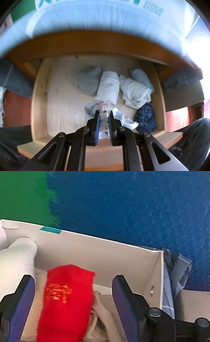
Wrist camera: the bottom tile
| the white box seen at (156, 282) compared to pixel (57, 197), nearer | white box seen at (156, 282) |
| distance camera to pixel (188, 226) (mm) | 359 |
| estimated depth of pixel (62, 178) (mm) | 335 |
| range to pixel (119, 256) (mm) | 232 |
| estimated 3D distance, the white box seen at (156, 282) to pixel (195, 178) (mm) | 228 |
| pixel (7, 305) vs pixel (195, 178) nearer | pixel (7, 305) |
| sensor-to-pixel (126, 301) distance (mm) | 97 |
